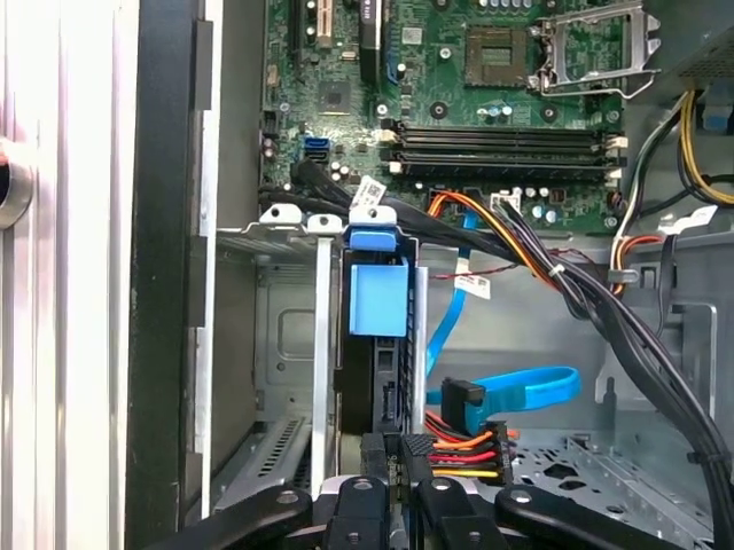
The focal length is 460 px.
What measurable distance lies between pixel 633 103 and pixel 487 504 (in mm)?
315

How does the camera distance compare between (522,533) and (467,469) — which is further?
(467,469)

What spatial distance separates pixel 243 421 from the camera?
0.284 metres

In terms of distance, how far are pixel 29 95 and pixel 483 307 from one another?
0.368 m

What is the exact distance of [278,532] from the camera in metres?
0.097

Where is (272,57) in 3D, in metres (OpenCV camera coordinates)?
(-0.063, -0.152, 0.309)

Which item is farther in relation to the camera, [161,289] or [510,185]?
[510,185]

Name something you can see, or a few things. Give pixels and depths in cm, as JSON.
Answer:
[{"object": "drive cage", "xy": [287, 343], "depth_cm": 32.4}, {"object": "disk", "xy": [375, 343], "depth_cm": 17.3}]

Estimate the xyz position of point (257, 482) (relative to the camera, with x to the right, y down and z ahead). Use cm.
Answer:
(-4.9, 9.3, 20.8)

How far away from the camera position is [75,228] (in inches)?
13.07

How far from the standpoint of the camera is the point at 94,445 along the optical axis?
1.088ft

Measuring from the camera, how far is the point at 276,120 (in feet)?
0.994

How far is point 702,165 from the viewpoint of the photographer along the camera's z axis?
0.316 metres

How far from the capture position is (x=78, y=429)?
0.332m

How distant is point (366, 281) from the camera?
16.8 centimetres

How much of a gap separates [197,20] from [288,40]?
16.7cm

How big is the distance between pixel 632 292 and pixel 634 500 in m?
0.117

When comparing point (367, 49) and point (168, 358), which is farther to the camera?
point (367, 49)
